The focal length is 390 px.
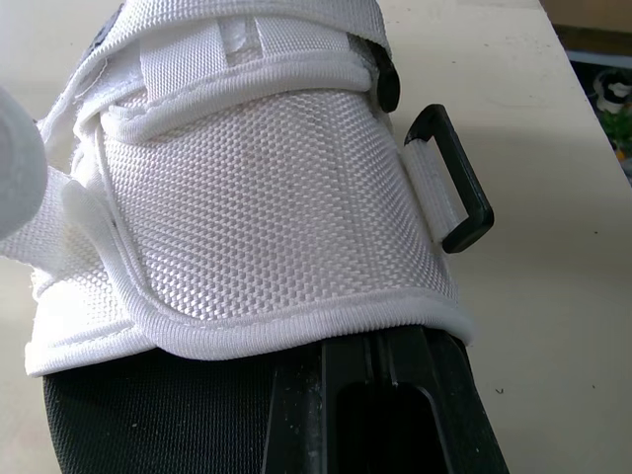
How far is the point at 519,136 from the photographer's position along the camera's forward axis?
0.16m

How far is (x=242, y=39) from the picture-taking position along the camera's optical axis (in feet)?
0.25

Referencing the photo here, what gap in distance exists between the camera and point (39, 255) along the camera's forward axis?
0.266 feet

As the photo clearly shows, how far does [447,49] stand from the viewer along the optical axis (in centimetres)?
20.2

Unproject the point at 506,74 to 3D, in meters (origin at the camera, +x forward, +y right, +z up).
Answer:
(0.187, 0.092, 0.078)

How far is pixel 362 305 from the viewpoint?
0.06 metres

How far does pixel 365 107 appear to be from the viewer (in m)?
0.08

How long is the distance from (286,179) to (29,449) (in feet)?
0.26

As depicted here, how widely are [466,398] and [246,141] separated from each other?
57 mm

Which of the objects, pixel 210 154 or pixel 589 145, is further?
pixel 589 145

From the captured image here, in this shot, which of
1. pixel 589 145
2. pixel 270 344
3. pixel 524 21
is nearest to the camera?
pixel 270 344

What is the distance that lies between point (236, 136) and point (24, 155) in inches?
1.56

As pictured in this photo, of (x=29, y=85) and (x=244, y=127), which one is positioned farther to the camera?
(x=29, y=85)

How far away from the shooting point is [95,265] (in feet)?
0.27

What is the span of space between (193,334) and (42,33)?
0.22m

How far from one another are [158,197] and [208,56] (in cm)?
2.9

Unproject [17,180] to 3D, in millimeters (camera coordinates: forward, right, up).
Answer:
(71, -55, 10)

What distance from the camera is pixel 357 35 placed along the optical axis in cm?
8.5

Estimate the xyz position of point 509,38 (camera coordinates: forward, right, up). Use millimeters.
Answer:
(212, 106, 108)

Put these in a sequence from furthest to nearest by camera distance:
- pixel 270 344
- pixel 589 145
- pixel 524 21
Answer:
pixel 524 21 > pixel 589 145 > pixel 270 344

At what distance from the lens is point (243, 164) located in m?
0.07

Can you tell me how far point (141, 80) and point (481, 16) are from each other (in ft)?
0.73

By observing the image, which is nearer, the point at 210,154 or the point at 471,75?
the point at 210,154
